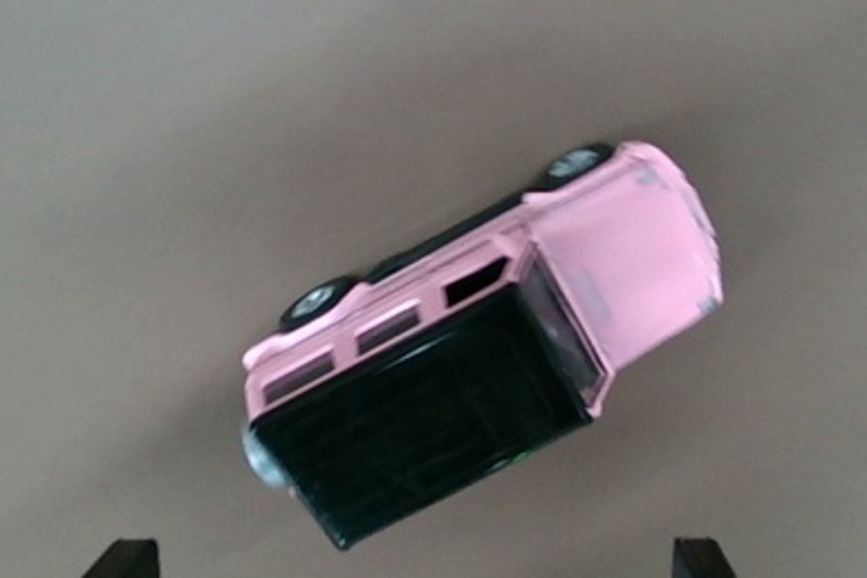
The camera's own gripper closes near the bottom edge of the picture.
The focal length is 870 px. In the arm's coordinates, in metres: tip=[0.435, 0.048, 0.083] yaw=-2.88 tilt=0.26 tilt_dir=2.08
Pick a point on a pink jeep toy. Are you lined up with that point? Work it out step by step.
Pink jeep toy: pixel (408, 377)
Where the gripper would land: (416, 434)
Gap right in the picture ≈ -0.001 m
Gap up in the picture ≈ 0.015 m
Picture right, in the arm's axes = (cos(yaw), sin(yaw)) = (cos(-2.88), sin(-2.88)) = (-0.966, -0.259)
Picture up, in the arm's axes = (-sin(yaw), cos(yaw)) = (0.259, -0.966)
Move = gap right × picture right + gap up × picture up = -0.001 × (-0.966, -0.259) + 0.015 × (0.259, -0.966) = (0.005, -0.014) m
New position = tip + move = (0.435, 0.048) + (0.005, -0.014) = (0.440, 0.034) m
Distance to move = √(0.005² + (-0.014)²) = 0.015 m
Lined up (within 0.02 m)? 0.015 < 0.02, so yes
